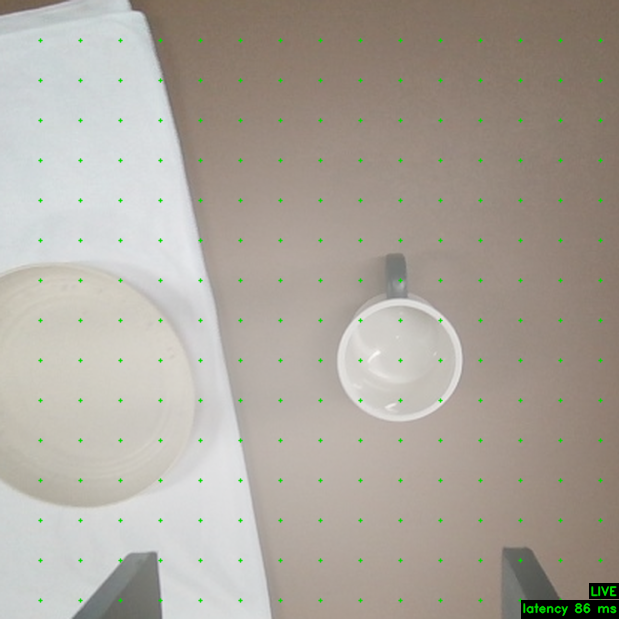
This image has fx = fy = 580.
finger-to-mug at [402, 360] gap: 37cm.
